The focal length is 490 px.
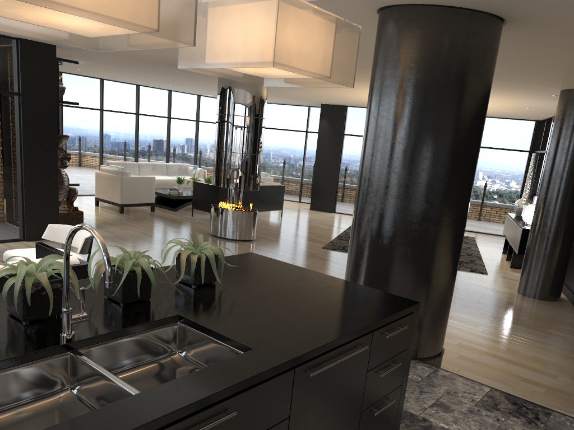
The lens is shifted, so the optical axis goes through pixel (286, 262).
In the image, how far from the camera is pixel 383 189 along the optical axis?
358 cm

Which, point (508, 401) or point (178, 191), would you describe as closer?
point (508, 401)

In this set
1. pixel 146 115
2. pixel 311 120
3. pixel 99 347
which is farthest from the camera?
pixel 311 120

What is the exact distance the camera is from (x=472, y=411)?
3.17 m

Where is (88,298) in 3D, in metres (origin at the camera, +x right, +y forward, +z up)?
(-0.84, 2.09, -0.15)

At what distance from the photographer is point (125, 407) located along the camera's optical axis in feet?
4.30

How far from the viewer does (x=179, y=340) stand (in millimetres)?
2023

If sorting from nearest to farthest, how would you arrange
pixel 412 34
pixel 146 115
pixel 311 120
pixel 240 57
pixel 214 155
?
1. pixel 240 57
2. pixel 412 34
3. pixel 214 155
4. pixel 146 115
5. pixel 311 120

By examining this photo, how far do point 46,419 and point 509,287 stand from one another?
6.96m

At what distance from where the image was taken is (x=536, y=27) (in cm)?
353

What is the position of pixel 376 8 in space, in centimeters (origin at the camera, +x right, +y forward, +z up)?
(62, 345, 177)

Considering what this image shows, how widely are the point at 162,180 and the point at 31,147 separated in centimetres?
555

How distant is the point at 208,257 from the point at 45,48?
6021 millimetres

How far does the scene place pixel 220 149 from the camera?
8.30 metres

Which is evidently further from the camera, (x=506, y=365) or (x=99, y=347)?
(x=506, y=365)

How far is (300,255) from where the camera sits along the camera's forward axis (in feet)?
26.1

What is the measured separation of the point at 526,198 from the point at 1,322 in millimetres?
9678

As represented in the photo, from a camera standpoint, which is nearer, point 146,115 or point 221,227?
point 221,227

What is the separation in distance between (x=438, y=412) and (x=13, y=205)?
253 inches

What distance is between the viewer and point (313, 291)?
8.12 feet

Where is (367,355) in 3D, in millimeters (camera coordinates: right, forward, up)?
(351, 2147, -404)

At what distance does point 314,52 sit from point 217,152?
663 centimetres

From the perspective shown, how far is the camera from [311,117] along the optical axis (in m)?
14.0
